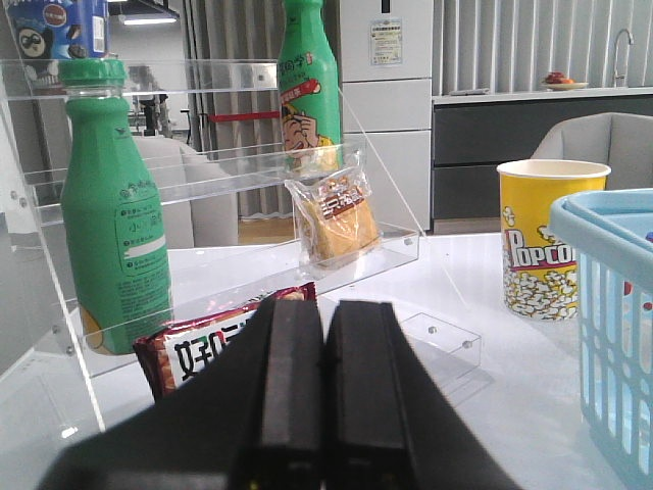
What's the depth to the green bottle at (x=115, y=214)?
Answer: ~339 millimeters
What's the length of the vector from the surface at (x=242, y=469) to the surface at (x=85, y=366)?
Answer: ~303 millimeters
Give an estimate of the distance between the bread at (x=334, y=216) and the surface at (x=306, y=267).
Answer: ~61 millimeters
